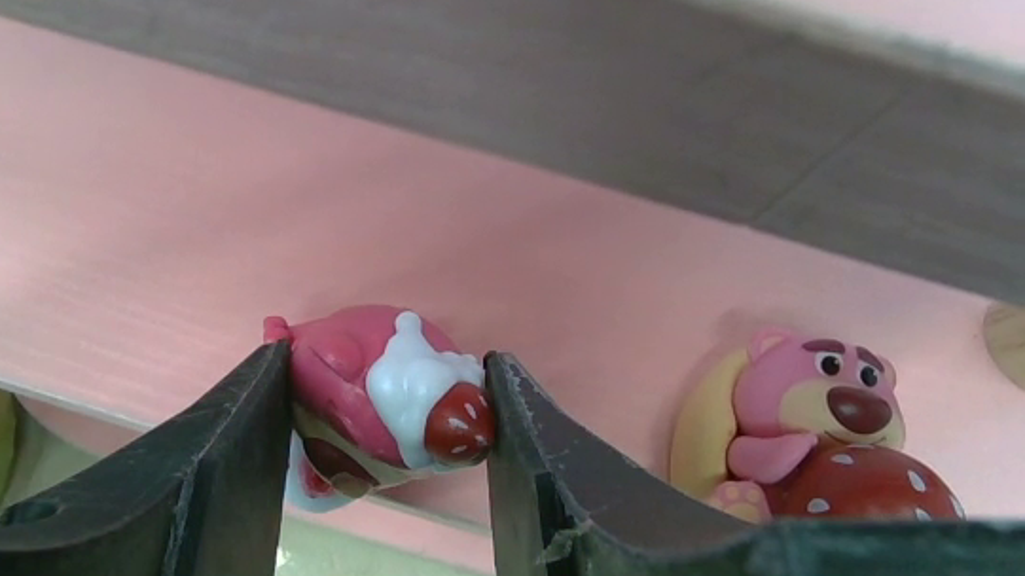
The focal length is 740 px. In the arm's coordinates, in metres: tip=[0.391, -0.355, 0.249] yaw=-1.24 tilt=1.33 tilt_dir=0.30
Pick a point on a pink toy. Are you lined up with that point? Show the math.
Pink toy: at (391, 410)
Where the gripper would land, going straight down: (389, 368)
Error right in the image: about -0.001 m
Error up in the image: about -0.015 m
Image right, in the arm's axes = (cos(yaw), sin(yaw)) = (cos(-1.24), sin(-1.24)) = (0.325, -0.946)
Image up, in the arm's axes = (-sin(yaw), cos(yaw)) = (0.946, 0.325)
Move = error right * image right + error up * image up = -0.001 * (0.325, -0.946) + (-0.015) * (0.946, 0.325) = (-0.015, -0.004) m
Goal = tip + move = (0.391, -0.355) + (-0.015, -0.004) = (0.376, -0.359) m
Length of the move = sqrt((-0.015)^2 + (-0.004)^2) = 0.016 m
Lined up (within 0.02 m)? 0.016 < 0.02, so yes
